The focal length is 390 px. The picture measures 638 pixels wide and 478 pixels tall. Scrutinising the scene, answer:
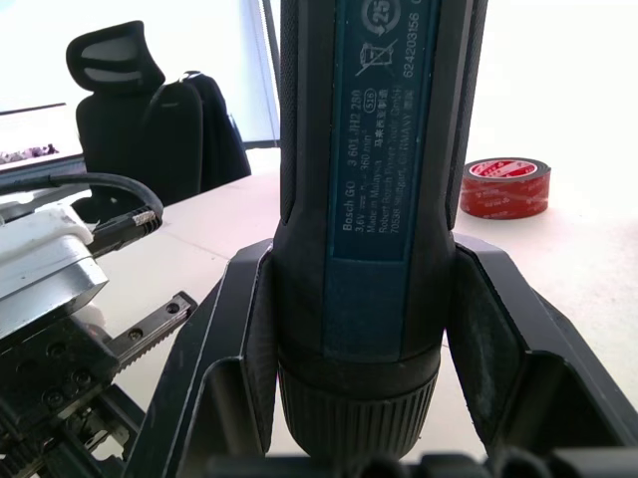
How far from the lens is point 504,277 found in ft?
0.223

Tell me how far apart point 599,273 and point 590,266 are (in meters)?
0.014

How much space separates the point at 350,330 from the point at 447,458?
0.032 metres

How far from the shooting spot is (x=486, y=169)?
19.04 inches

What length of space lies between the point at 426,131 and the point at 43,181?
6.90 inches

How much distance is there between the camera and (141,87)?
942mm

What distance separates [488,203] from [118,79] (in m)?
0.906

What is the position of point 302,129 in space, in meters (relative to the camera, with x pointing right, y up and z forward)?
(-0.003, 0.018, 0.067)

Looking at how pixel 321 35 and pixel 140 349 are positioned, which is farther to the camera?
pixel 140 349

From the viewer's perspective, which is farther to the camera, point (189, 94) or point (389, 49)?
point (189, 94)

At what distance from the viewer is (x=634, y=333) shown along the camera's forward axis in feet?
0.851

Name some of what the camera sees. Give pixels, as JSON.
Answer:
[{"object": "office chair", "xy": [131, 111]}]

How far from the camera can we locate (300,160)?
69 mm

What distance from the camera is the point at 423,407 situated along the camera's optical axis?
0.282 ft

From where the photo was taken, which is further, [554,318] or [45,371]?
[45,371]

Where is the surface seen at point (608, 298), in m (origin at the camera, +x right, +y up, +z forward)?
(0.223, -0.048, 0.295)

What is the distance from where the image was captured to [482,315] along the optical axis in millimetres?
66

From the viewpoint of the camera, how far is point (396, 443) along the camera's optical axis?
8.6 cm
